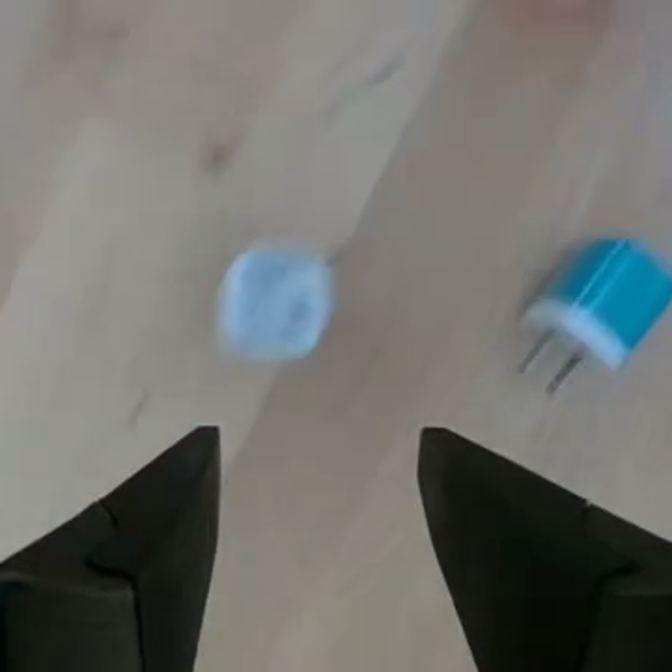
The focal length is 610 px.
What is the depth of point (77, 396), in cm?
20.6
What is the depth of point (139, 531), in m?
0.068
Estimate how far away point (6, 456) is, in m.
0.206
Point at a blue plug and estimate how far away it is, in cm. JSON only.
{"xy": [603, 307], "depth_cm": 18.5}
